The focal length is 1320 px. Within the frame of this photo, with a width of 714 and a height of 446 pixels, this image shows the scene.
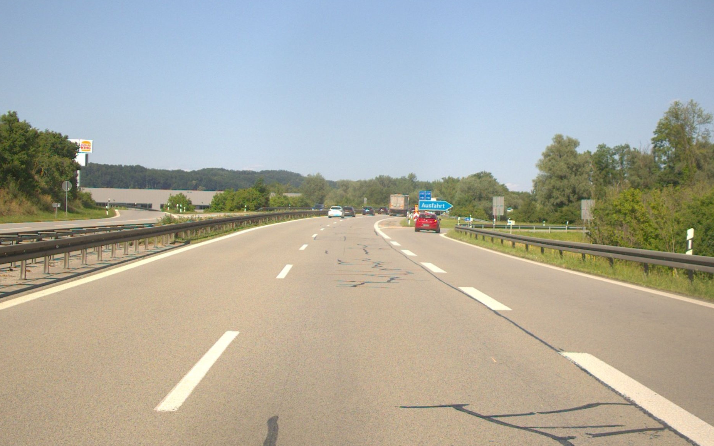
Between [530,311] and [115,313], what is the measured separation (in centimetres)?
623

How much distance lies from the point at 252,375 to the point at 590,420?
11.2ft

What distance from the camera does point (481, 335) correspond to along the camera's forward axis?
15899 mm

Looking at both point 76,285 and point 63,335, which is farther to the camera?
point 76,285

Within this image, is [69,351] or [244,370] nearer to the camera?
[244,370]

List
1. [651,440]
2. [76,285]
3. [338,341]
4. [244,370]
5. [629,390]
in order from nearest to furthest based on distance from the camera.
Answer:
[651,440]
[629,390]
[244,370]
[338,341]
[76,285]

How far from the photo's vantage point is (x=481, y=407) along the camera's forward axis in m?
10.2

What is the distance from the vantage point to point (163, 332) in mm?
15432

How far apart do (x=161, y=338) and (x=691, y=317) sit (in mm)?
8569

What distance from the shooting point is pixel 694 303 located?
74.9 feet

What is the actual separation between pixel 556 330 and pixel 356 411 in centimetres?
718

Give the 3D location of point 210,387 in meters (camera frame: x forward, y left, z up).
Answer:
(11.05, 1.23, -1.37)

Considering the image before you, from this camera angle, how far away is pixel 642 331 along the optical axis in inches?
664

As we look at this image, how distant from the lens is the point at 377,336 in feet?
51.3

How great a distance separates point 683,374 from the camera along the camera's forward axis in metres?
12.4

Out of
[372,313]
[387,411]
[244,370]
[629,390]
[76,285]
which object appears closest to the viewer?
[387,411]

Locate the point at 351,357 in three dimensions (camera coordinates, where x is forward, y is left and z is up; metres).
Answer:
(13.41, 0.06, -1.35)

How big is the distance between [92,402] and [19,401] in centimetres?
56

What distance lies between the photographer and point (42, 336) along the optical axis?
14896 mm

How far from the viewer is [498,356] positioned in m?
13.7

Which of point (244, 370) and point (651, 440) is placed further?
point (244, 370)

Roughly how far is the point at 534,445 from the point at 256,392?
2.94m

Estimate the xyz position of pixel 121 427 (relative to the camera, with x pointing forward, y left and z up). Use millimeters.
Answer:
(9024, 1607, -1387)
